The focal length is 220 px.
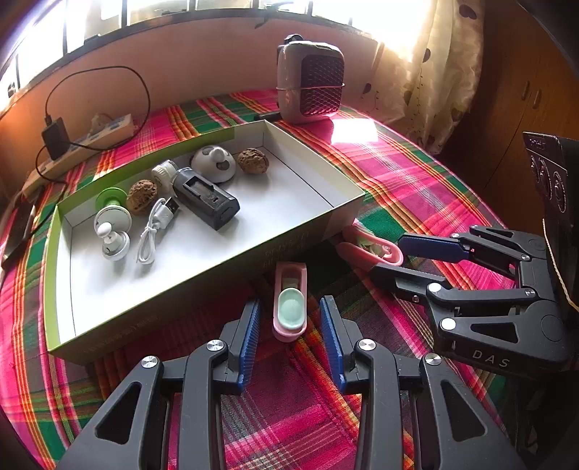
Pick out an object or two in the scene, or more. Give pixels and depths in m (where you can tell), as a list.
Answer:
- curtain (434, 62)
- white cable (156, 228)
- open box (203, 275): 0.105 m

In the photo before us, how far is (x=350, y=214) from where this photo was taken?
0.163 m

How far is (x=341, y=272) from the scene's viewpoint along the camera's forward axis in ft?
0.507

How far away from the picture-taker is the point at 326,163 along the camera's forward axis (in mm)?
175

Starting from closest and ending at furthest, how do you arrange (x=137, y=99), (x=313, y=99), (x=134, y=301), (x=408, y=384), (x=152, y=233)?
(x=408, y=384) → (x=134, y=301) → (x=152, y=233) → (x=313, y=99) → (x=137, y=99)

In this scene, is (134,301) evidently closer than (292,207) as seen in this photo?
Yes

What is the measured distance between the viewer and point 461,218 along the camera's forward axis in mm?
216

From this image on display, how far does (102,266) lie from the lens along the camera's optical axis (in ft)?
0.430

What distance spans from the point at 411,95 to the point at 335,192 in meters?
0.627

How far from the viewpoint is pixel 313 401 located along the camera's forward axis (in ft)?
0.333

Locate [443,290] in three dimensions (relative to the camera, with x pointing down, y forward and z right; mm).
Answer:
(24, 96, 81)

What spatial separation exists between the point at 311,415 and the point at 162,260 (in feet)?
0.462

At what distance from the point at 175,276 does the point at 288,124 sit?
27.5 cm

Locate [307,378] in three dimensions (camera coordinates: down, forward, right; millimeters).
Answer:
(75, 110, 10)

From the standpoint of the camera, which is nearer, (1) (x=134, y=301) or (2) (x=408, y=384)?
(2) (x=408, y=384)

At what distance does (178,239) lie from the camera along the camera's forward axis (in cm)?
15.6

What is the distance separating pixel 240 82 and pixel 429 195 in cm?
45.6

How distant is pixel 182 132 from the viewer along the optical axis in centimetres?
27.1
